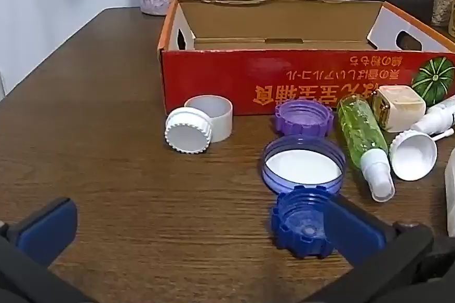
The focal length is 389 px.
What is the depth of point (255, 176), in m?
0.305
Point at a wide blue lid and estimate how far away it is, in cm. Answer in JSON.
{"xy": [303, 165], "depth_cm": 31.2}
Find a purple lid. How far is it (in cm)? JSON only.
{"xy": [303, 119], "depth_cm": 34.8}
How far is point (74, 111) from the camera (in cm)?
41.1
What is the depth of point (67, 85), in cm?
47.5
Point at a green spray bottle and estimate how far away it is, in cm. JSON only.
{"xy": [363, 141], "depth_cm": 29.8}
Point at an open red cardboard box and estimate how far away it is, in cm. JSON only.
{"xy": [308, 84], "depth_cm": 37.3}
